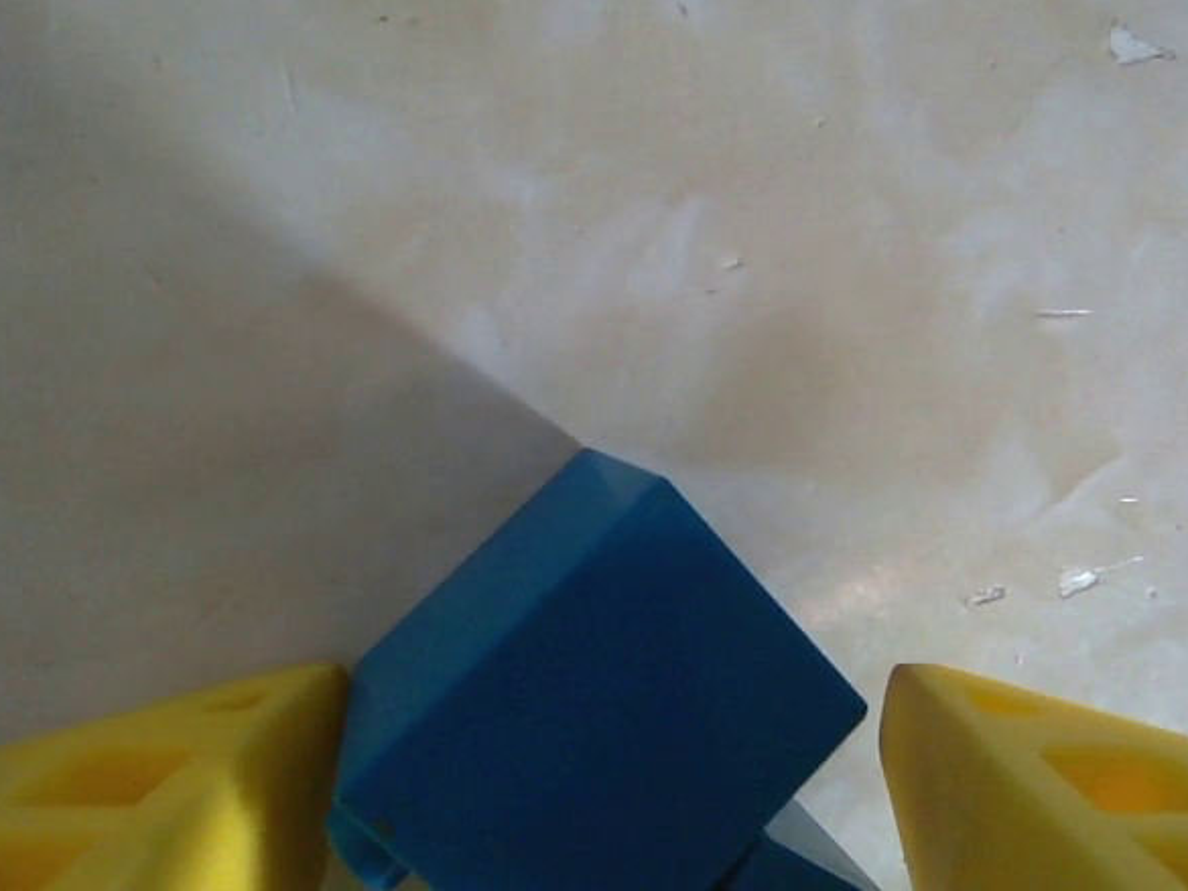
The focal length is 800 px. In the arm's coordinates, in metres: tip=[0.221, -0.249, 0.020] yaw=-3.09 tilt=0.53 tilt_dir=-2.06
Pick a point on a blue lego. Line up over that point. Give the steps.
Blue lego: pixel (598, 709)
Spot straight below the gripper: (616, 702)
Offset right in the image: about -0.010 m
Offset up in the image: about 0.009 m
Image right, in the arm's axes = (cos(yaw), sin(yaw)) = (cos(-3.09), sin(-3.09)) = (-0.999, -0.052)
Image up, in the arm's axes = (-sin(yaw), cos(yaw)) = (0.052, -0.999)
Move = offset right * image right + offset up * image up = -0.010 * (-0.999, -0.052) + 0.009 * (0.052, -0.999) = (0.010, -0.008) m
Goal = tip + move = (0.221, -0.249) + (0.010, -0.008) = (0.231, -0.257) m
Distance to move = sqrt(0.010^2 + (-0.008)^2) = 0.013 m
Already lined up (within 0.02 m)? 0.013 < 0.02, so yes
